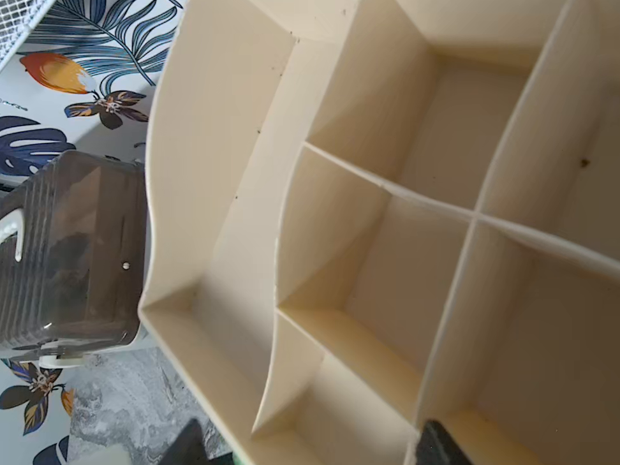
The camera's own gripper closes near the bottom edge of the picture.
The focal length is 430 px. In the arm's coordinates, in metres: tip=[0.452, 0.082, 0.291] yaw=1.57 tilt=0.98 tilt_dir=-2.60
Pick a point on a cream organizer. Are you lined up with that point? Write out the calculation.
Cream organizer: at (386, 0)
Where the gripper would land if lowered straight down: (420, 423)
Offset right in the picture ≈ 0.020 m, after correcting for the viewing angle (in raw pixels, the point is left of the landing spot)
Offset up in the picture ≈ 0.109 m
Picture right, in the arm's axes = (cos(yaw), sin(yaw)) = (cos(1.57), sin(1.57)) = (0.001, 1.000)
Picture up, in the arm's axes = (-sin(yaw), cos(yaw)) = (-1.000, 0.001)
Move = offset right × picture right + offset up × picture up = 0.020 × (0.001, 1.000) + 0.109 × (-1.000, 0.001) = (-0.109, 0.020) m
Target = tip + move = (0.452, 0.082) + (-0.109, 0.020) = (0.343, 0.102) m
Length of the move = √((-0.109)² + 0.020²) = 0.111 m
Lined up (within 0.02 m)? 0.111 ≥ 0.02, so no
